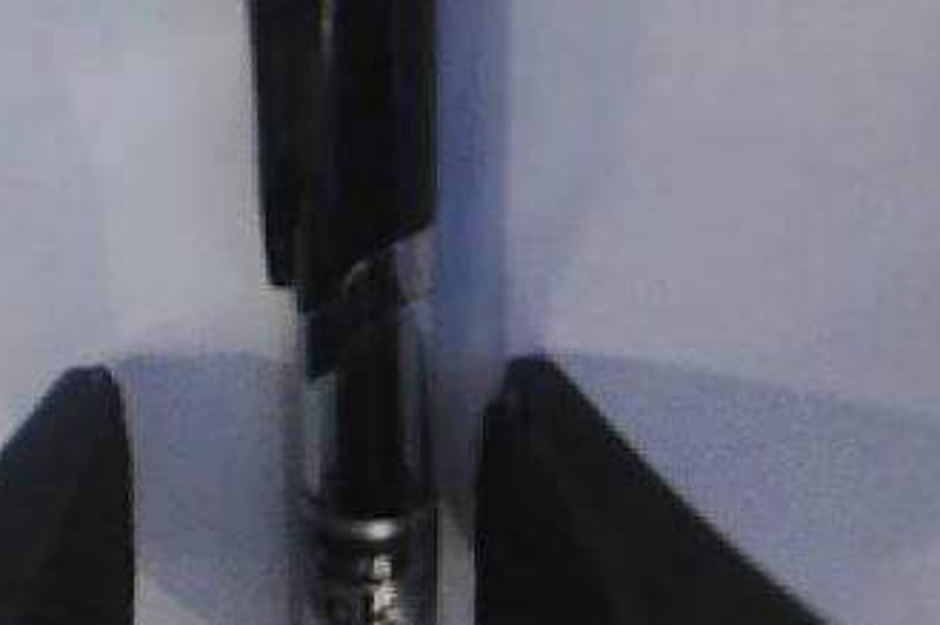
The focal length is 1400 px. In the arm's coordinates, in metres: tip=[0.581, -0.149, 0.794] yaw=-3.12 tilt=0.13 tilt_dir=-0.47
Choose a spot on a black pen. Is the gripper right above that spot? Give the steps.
Black pen: at (350, 341)
Where the gripper would land: (298, 405)
Error right in the image ≈ 0.004 m
Error up in the image ≈ 0.009 m
Image right, in the arm's axes = (cos(yaw), sin(yaw)) = (cos(-3.12), sin(-3.12)) = (-1.000, -0.022)
Image up, in the arm's axes = (-sin(yaw), cos(yaw)) = (0.022, -1.000)
Move = error right × image right + error up × image up = 0.004 × (-1.000, -0.022) + 0.009 × (0.022, -1.000) = (-0.004, -0.009) m
Goal = tip + move = (0.581, -0.149) + (-0.004, -0.009) = (0.577, -0.158) m
Length of the move = √((-0.004)² + (-0.009)²) = 0.010 m
Lined up (within 0.02 m)? 0.010 < 0.02, so yes
